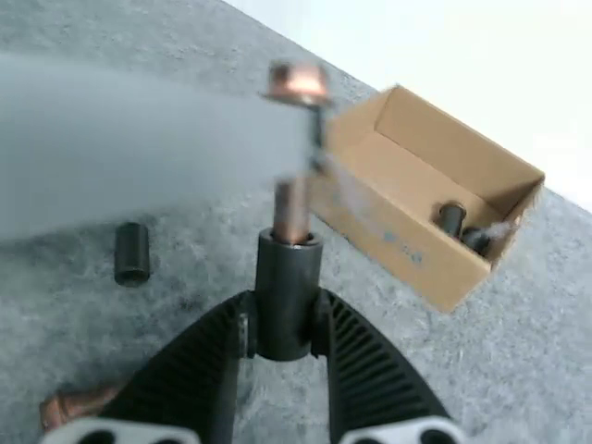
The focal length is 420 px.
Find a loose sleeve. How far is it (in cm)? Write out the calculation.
Pixel: (131, 253)
Opposite edges: (132, 222), (132, 287)
Span in the image = 287 - 222 = 65 px
True span ≈ 3.8 cm
Distance = focal length * true span / span in the image = 420 * 3.8 / 65 = 24.6 cm
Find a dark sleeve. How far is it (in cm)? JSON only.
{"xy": [287, 282], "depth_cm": 10.7}
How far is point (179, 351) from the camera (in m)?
0.091
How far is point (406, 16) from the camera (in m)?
0.430
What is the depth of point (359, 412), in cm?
7.9
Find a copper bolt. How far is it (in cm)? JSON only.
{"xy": [292, 209], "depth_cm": 10.5}
